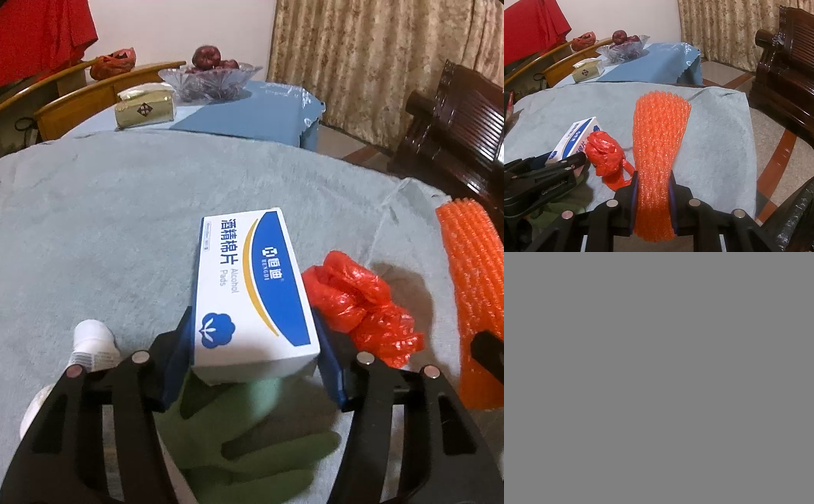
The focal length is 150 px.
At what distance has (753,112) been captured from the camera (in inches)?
39.58

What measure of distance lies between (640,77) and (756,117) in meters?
0.944

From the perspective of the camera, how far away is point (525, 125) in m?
0.377

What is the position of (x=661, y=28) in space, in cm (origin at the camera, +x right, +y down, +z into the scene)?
(5.1, -144.5, 187.0)

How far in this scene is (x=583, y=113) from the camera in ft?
1.081

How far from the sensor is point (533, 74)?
1.078 meters

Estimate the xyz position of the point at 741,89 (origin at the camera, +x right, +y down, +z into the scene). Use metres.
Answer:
(0.815, -0.376, 1.281)

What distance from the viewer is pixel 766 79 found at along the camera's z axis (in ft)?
2.707

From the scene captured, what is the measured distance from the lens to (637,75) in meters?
0.465

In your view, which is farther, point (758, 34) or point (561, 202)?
point (758, 34)

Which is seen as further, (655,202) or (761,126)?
(761,126)

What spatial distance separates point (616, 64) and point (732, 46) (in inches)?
68.17

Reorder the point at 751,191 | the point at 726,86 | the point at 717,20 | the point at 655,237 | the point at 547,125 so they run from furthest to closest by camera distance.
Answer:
the point at 717,20 > the point at 726,86 > the point at 547,125 > the point at 751,191 > the point at 655,237

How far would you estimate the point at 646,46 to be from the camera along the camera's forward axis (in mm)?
830

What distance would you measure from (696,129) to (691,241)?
6.24 inches

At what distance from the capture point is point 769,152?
2.346 ft

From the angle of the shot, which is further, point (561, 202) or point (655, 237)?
point (561, 202)

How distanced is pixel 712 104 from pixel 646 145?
7.21 inches

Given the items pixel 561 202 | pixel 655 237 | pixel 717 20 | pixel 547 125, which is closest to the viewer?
pixel 655 237

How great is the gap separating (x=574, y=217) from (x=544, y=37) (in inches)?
55.10

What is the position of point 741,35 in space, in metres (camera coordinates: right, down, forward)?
(1.049, -1.161, 1.419)

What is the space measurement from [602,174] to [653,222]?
0.327 ft

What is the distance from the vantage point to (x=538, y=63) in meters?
1.058
